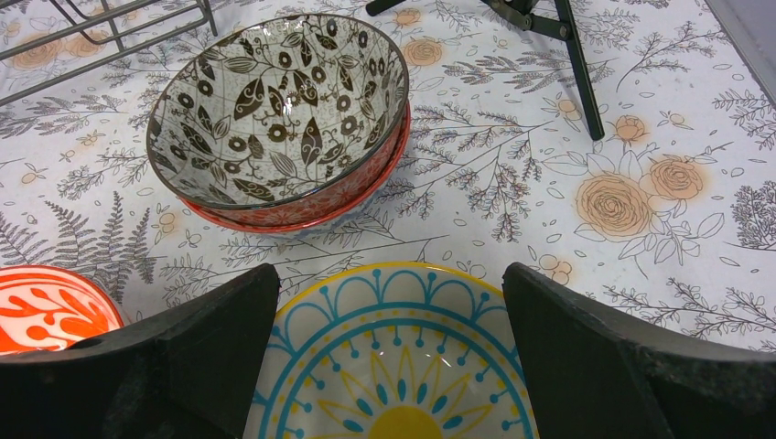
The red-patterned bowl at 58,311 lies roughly 146 millimeters from the fingertips.
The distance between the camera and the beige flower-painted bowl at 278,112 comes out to 223 millimeters.
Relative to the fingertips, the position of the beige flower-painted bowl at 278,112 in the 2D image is higher.
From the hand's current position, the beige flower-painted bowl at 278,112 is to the left.
